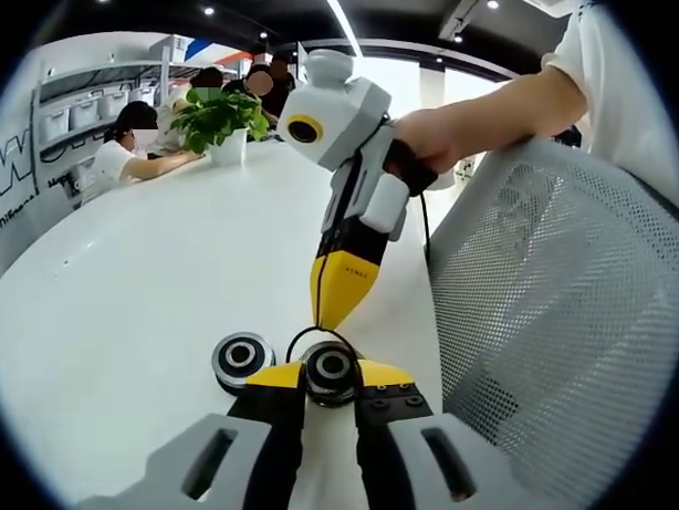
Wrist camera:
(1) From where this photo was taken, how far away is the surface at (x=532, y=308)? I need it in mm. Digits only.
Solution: 123
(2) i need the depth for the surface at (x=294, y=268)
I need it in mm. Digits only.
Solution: 239
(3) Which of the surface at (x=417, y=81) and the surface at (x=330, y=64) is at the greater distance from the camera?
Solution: surface at (x=417, y=81)
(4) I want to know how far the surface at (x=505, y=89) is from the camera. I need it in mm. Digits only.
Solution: 156
